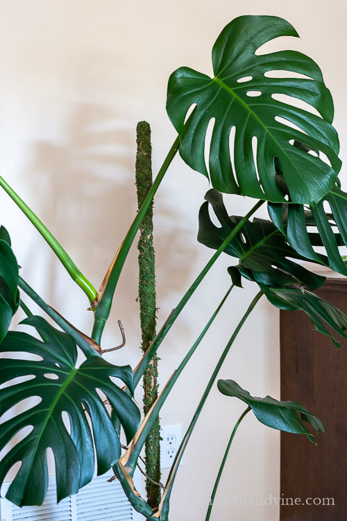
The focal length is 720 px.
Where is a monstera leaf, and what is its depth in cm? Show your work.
Pixel: (257, 116)
Edges: (216, 41), (311, 203)
Span in pixels = sqrt((311 - 216)^2 + (203 - 41)^2) = 188 px
Physical span: about 36.9 cm
Depth = focal length * physical span / span in pixels = 720 * 36.9 / 188 = 141.3 cm
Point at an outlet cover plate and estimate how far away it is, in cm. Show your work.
Pixel: (170, 444)
Edges: (166, 467), (173, 425)
Span in pixels = sqrt((173 - 166)^2 + (467 - 425)^2) = 43 px
Physical span: about 11.7 cm
Depth = focal length * physical span / span in pixels = 720 * 11.7 / 43 = 195.9 cm
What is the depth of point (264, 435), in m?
2.111
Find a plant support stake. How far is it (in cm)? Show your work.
Pixel: (146, 307)
Edges: (144, 121), (152, 507)
Span in pixels = sqrt((152 - 144)^2 + (507 - 121)^2) = 386 px
Physical span: about 87.0 cm
Depth = focal length * physical span / span in pixels = 720 * 87.0 / 386 = 162.3 cm
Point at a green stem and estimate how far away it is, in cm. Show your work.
Pixel: (125, 249)
Edges: (91, 336), (187, 121)
Span in pixels = sqrt((187 - 91)^2 + (336 - 121)^2) = 235 px
Physical span: about 47.5 cm
Depth = focal length * physical span / span in pixels = 720 * 47.5 / 235 = 145.5 cm
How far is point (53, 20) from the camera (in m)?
1.817
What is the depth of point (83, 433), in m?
1.227
